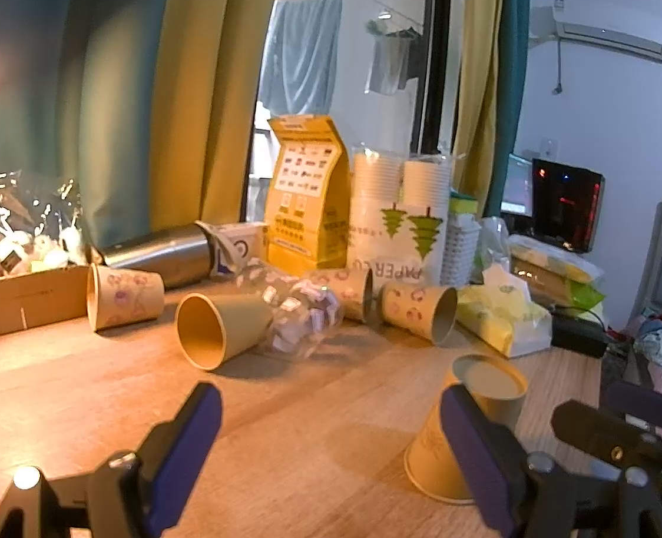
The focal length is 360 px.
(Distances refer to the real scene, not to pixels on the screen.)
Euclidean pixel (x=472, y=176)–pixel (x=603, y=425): 126.6 cm
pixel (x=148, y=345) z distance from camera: 33.1 cm
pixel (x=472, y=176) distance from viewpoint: 123.2 cm
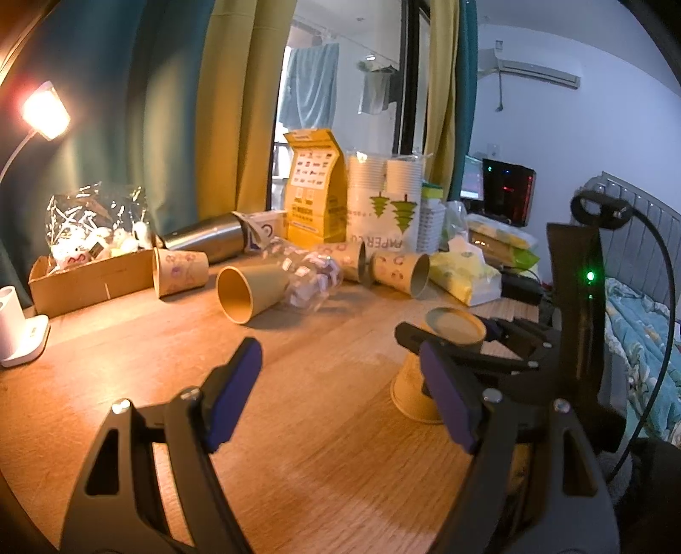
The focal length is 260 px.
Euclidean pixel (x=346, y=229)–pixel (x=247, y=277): 28.4 cm
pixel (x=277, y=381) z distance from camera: 22.4 cm
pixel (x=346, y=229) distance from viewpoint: 52.1 cm
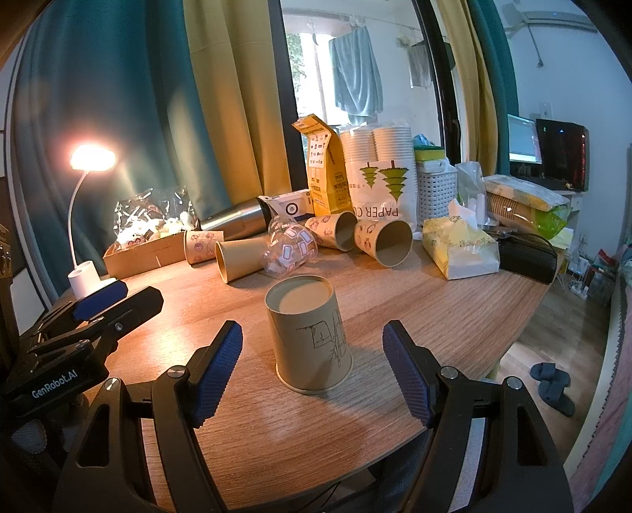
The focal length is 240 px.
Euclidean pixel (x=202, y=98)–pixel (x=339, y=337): 55.1 cm
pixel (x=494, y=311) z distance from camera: 22.2 cm
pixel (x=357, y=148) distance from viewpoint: 42.7 cm
